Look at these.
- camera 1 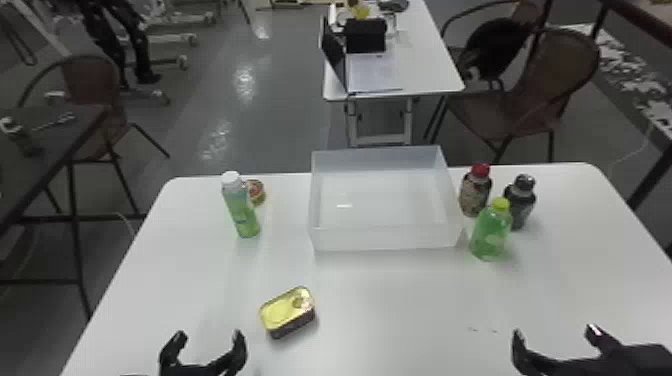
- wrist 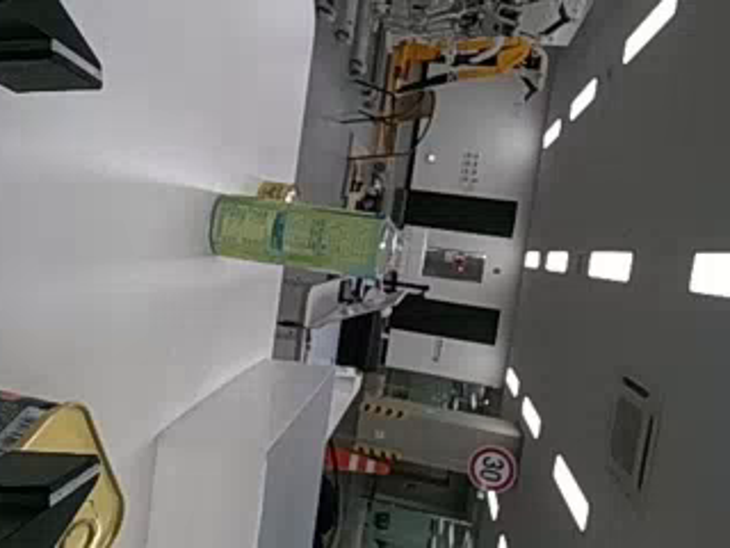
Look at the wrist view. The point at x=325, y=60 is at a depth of 3.49 m.
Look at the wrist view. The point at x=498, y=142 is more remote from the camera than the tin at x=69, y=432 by 7.52 m.
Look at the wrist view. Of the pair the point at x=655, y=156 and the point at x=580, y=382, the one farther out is the point at x=580, y=382.
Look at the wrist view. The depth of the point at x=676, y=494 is 3.35 m.
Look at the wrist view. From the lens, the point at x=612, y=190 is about 5.20 m away.
